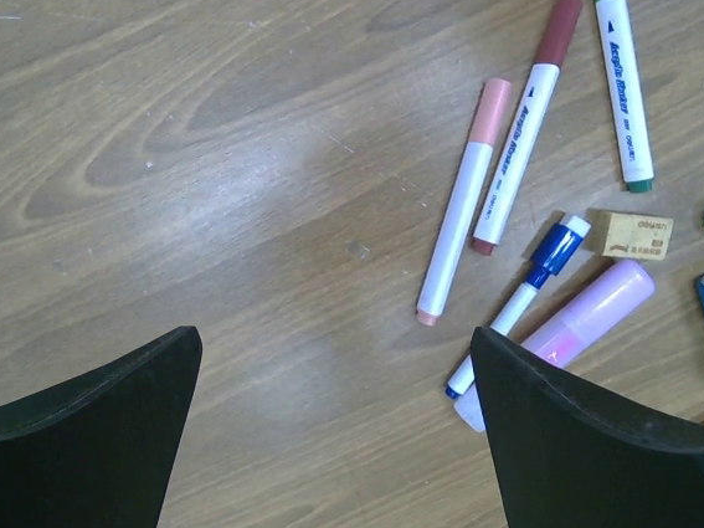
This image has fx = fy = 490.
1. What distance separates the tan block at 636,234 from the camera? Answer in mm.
Roughly 239 millimetres.
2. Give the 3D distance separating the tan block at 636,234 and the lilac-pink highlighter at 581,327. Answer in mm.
They're about 53 millimetres apart.
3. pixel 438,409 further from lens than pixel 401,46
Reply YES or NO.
YES
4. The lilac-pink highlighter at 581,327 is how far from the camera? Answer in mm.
Close to 242 millimetres.
